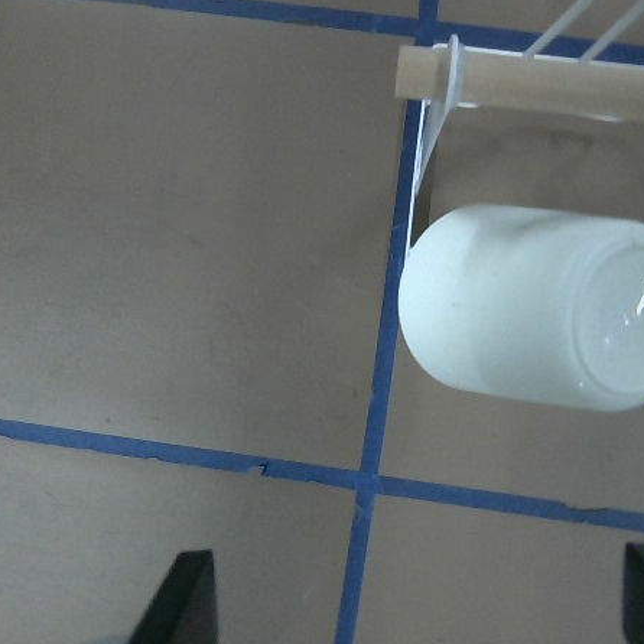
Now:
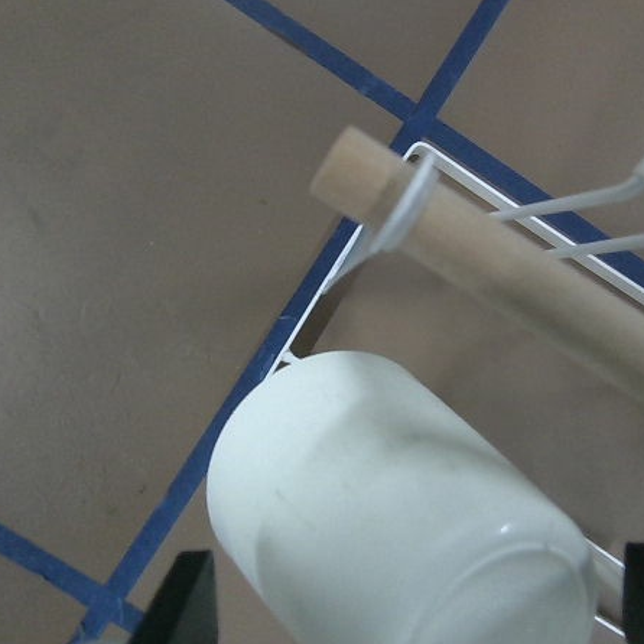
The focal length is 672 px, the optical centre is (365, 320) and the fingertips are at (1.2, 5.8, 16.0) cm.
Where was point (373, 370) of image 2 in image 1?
[478, 209]
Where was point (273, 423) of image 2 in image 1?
[431, 270]
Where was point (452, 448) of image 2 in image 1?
[552, 220]
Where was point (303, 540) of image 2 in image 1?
[484, 317]
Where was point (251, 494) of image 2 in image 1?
[437, 315]
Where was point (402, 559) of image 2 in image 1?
[547, 288]
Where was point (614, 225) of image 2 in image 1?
[594, 29]
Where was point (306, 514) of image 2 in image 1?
[478, 303]
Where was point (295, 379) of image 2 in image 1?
[429, 239]
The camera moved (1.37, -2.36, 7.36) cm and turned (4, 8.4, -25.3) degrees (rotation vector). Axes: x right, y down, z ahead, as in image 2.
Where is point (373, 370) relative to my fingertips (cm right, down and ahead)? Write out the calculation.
In image 1: (478, 209)
Lens distortion: small
Corrected for the turn = (478, 209) rotated by (-4, -8.4, 25.3) degrees = (407, 293)
Shift in y = 293 − 370 = -77 px
Pixels from centre = 293 − 320 = -27 px
Depth = (focal length × move down − pixels from centre × move ahead) / shift = (672 × (-2.36) − (-27) × 7.36) / (-77) = (-1585.92 − (-198.72)) / (-77) = -1387.2 / (-77) = 18.0 cm
Right of the camera = (x − centre x) × depth / focal length = (373 − 365) × 18.0 / 672 = 0.2 cm
Down from the camera = (y − centre y) × depth / focal length = (370 − 320) × 18.0 / 672 = 1.3 cm
From the fingertips = (right, down, depth) − fingertips = (0.2, 1.3, 18.0) − (1.2, 5.8, 16.0) = (-1.0, -4.5, 2.0) cm
Between the fingers? no
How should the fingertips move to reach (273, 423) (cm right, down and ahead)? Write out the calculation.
In image 1: (431, 270)
Lens distortion: small
Corrected for the turn = (431, 270) rotated by (-4, -8.4, 25.3) degrees = (340, 327)
Shift in y = 327 − 423 = -96 px
Pixels from centre = 327 − 320 = 7 px
Depth = (focal length × move down − pixels from centre × move ahead) / shift = (672 × (-2.36) − 7 × 7.36) / (-96) = (-1585.92 − 51.52) / (-96) = -1637.44 / (-96) = 17.1 cm
Right of the camera = (x − centre x) × depth / focal length = (273 − 365) × 17.1 / 672 = -2.3 cm
Down from the camera = (y − centre y) × depth / focal length = (423 − 320) × 17.1 / 672 = 2.6 cm
From the fingertips = (right, down, depth) − fingertips = (-2.3, 2.6, 17.1) − (1.2, 5.8, 16.0) = (-3.5, -3.2, 1.1) cm
Between the fingers? no
